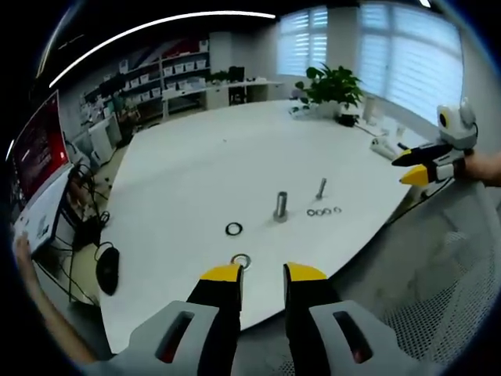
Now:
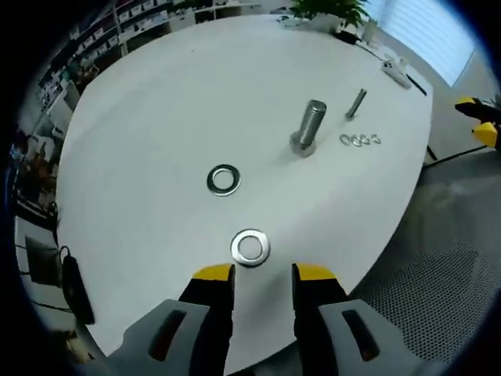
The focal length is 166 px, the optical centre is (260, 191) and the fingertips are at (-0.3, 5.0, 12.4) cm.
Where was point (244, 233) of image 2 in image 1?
[239, 256]
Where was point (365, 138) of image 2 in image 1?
[328, 210]
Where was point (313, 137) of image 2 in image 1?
[283, 212]
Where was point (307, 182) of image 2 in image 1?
[278, 236]
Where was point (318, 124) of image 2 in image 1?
[284, 205]
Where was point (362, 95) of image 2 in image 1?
[323, 183]
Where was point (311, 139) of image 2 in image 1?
[283, 213]
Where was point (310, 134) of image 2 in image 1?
[281, 211]
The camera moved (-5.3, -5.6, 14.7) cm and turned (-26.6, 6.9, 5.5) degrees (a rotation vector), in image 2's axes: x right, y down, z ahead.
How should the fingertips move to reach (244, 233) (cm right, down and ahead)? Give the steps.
Same point in image 1: (239, 256)
Lens distortion: too large to triangulate
Depth ≈ 15.3 cm
Right of the camera ≈ -1.5 cm
Down from the camera ≈ 4.1 cm
From the fingertips = (right, down, depth) - fingertips = (-1.5, 4.1, 15.3) - (-0.3, 5.0, 12.4) = (-1.2, -0.9, 2.9) cm
Is that point where the fingertips would close? no
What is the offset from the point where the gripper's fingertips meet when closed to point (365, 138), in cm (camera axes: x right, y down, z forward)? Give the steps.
Same point in image 1: (328, 210)
Lens distortion: too large to triangulate
Depth ≈ 20.9 cm
Right of the camera ≈ 16.3 cm
Down from the camera ≈ -8.1 cm
From the fingertips = (right, down, depth) - fingertips = (16.3, -8.1, 20.9) - (-0.3, 5.0, 12.4) = (16.6, -13.1, 8.5) cm
Is that point where the fingertips would close? no
